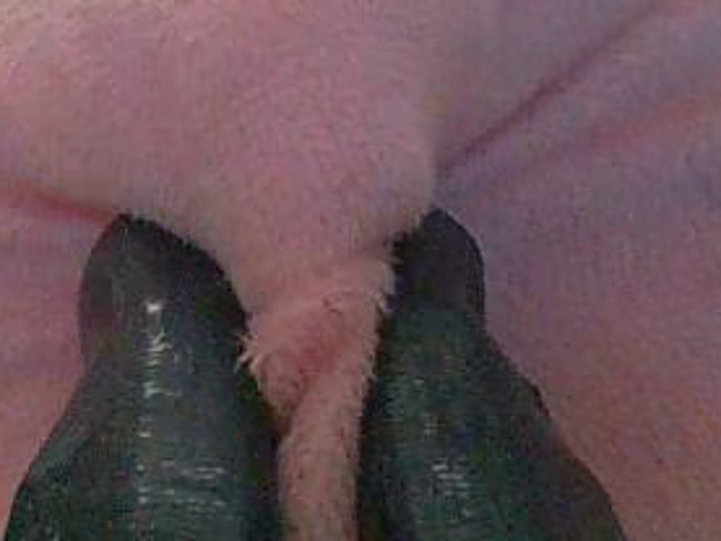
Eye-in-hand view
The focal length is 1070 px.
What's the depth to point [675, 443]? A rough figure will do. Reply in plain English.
The camera depth at point [675, 443] is 0.10 m.

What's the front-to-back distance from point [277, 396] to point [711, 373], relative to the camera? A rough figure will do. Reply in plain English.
The difference in camera distance, point [711, 373] minus point [277, 396], is 0.03 m.

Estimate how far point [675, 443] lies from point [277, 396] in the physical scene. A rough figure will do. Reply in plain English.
The real-world distance between point [277, 396] and point [675, 443] is approximately 0.04 m.

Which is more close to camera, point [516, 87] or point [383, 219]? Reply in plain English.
Between point [383, 219] and point [516, 87], the nearer to the camera turns out to be point [383, 219].

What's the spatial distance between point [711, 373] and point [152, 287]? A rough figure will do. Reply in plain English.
The distance from point [711, 373] to point [152, 287] is 0.05 m.

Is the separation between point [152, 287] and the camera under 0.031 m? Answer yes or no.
no

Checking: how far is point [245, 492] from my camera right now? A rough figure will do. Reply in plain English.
The distance from the camera to point [245, 492] is 0.06 m.

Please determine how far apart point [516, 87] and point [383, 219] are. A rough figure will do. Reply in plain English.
Point [383, 219] lies at a distance from point [516, 87] of about 0.03 m.

